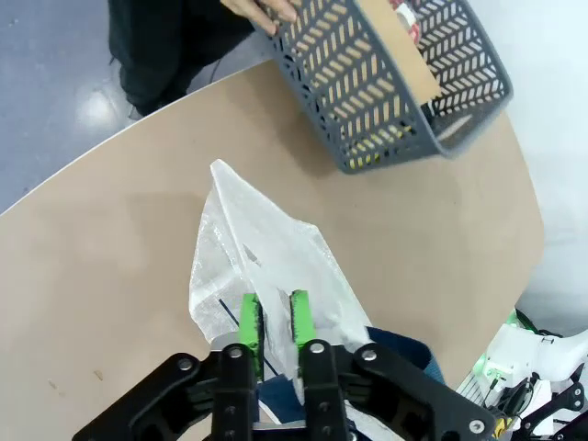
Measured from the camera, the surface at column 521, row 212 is 567 mm away.
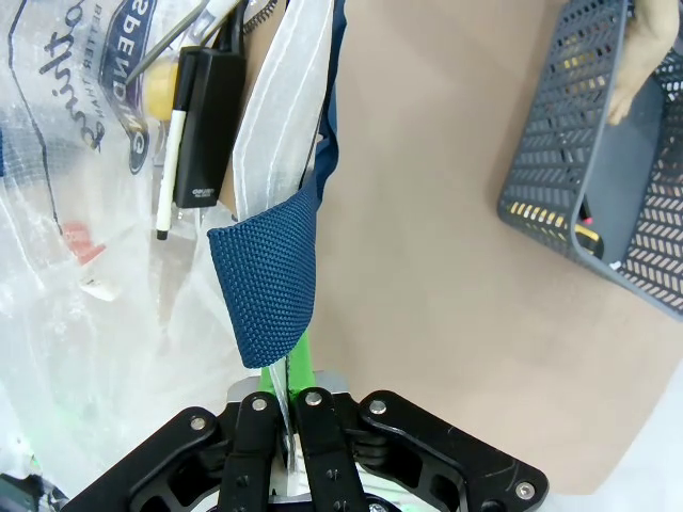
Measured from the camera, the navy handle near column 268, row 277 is 97 mm away.
